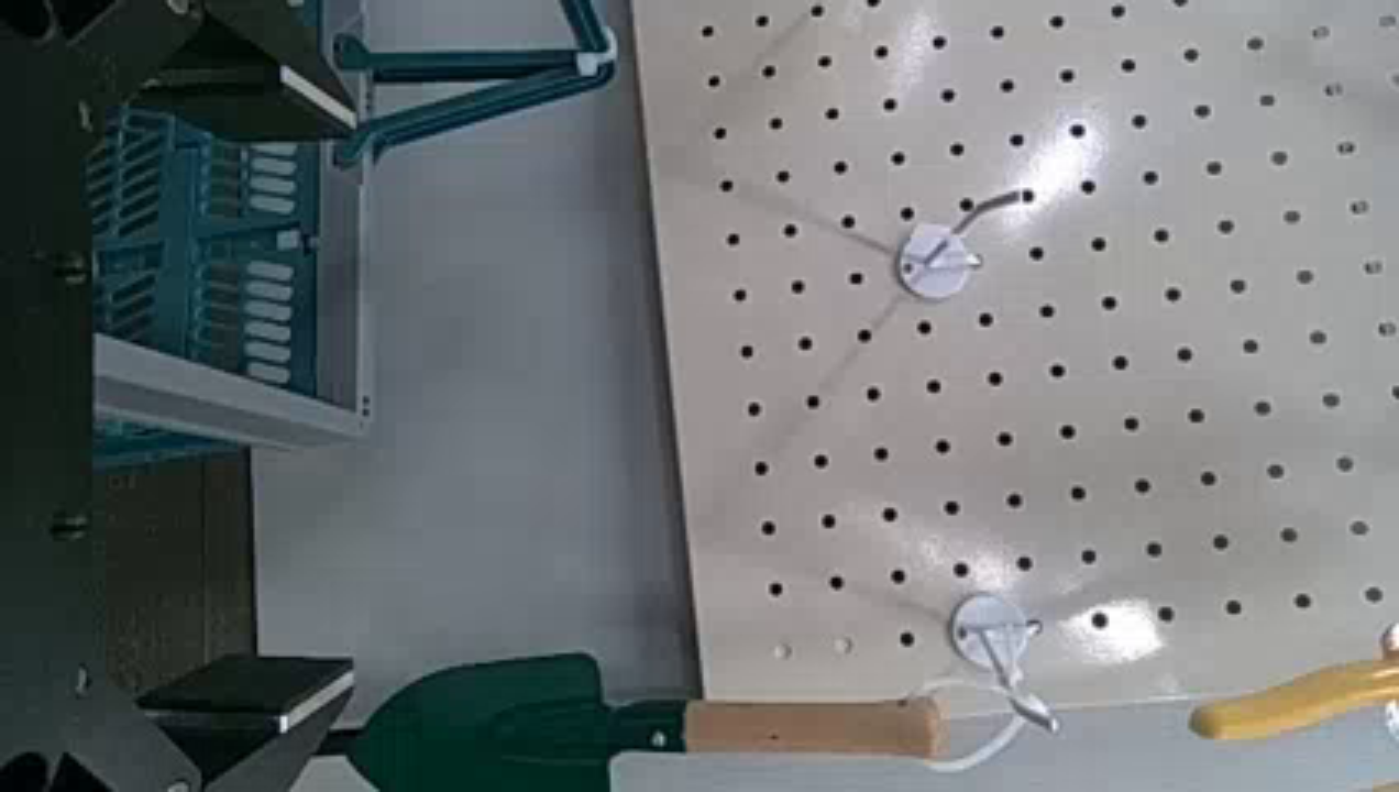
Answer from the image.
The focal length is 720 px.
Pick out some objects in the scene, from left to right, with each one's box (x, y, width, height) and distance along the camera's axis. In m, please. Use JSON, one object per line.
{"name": "teal plastic basket", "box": [89, 106, 231, 363], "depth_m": 0.300}
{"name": "white pegboard", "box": [637, 0, 762, 706], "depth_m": 0.339}
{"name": "white hook", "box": [897, 191, 132, 109], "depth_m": 0.345}
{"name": "white hook", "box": [954, 594, 105, 139], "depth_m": 0.325}
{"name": "yellow handle tool", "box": [1191, 627, 208, 112], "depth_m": 0.187}

